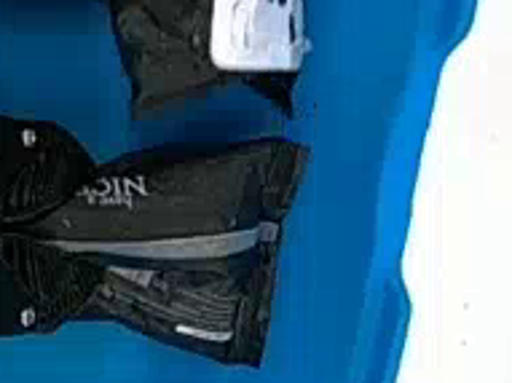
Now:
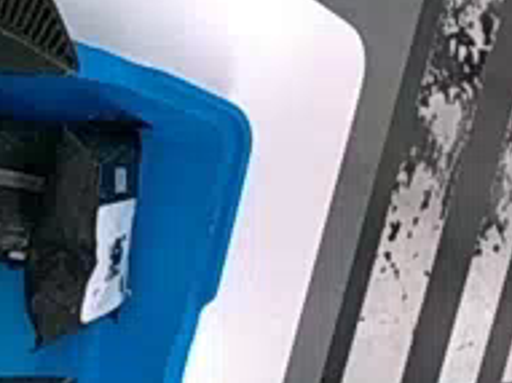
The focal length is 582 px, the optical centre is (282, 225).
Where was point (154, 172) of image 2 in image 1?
out of view
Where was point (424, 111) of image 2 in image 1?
out of view
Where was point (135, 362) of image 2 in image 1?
[326, 180]
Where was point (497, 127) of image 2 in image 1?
out of view
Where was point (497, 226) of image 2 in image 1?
out of view
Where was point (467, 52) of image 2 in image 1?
out of view
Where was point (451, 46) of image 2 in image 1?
out of view
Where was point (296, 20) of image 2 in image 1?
out of view
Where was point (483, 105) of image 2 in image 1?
out of view
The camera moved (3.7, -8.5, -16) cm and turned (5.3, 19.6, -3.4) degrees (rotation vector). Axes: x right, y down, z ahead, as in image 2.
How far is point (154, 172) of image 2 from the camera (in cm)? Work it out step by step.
Match in image 1: out of view, so can't triangulate
Depth ≈ 37.2 cm
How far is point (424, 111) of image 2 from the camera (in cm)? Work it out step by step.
Match in image 1: out of view, so can't triangulate
Depth ≈ 199.0 cm
